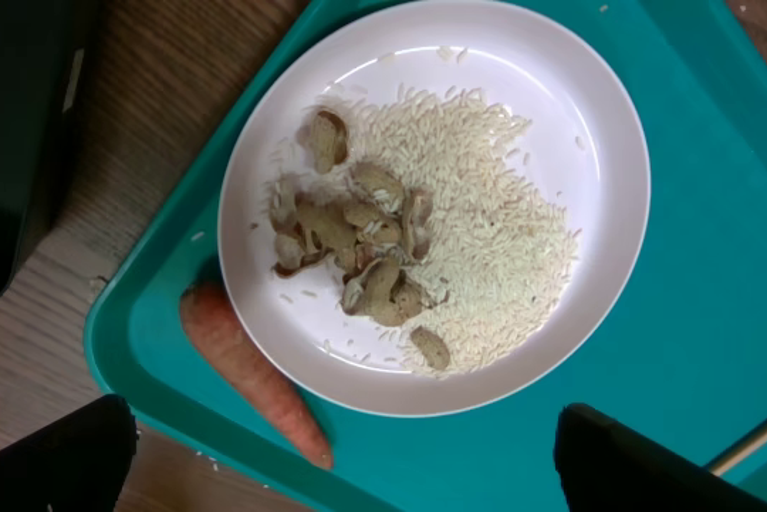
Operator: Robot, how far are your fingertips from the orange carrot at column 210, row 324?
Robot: 11.5 cm
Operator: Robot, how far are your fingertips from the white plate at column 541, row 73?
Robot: 16.4 cm
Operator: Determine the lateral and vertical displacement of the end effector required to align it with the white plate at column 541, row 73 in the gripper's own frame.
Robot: 8.0 cm right and 5.7 cm up
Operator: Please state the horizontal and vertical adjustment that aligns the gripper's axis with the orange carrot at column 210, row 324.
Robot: 5.7 cm left and 4.0 cm down
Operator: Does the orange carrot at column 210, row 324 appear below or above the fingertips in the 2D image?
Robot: above
